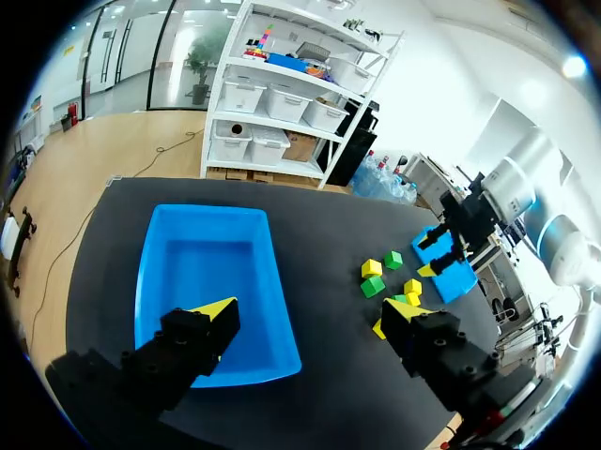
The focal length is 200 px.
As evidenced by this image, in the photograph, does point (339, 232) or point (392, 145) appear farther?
point (392, 145)

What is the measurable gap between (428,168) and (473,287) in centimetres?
260.1

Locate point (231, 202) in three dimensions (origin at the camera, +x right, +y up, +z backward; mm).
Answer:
(-157, 55, -374)

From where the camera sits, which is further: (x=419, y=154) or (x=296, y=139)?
(x=419, y=154)

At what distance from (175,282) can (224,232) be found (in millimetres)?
112

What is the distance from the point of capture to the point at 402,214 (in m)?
0.657

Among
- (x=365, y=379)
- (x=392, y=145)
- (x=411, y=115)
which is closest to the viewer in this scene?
(x=365, y=379)

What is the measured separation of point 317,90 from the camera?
59.97 inches

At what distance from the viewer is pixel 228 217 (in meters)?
0.273

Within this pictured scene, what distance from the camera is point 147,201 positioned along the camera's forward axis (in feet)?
0.931

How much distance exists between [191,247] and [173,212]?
0.067 metres

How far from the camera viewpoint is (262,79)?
1.315 m

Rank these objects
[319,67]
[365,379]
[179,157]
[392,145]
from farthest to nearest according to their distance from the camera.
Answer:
[392,145], [179,157], [319,67], [365,379]

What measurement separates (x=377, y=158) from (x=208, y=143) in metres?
1.718

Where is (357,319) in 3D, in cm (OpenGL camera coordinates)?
(8.3, -15.6, -31.2)

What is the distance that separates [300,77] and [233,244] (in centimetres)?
130.3

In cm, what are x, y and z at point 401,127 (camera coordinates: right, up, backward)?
(120.0, 134.2, -213.7)

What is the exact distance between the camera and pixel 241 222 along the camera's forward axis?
0.288 m

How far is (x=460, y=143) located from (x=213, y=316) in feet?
12.967

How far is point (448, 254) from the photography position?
11.41 inches

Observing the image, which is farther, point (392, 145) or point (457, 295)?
point (392, 145)

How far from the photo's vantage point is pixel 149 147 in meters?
1.351

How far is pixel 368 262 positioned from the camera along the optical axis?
15.05 inches
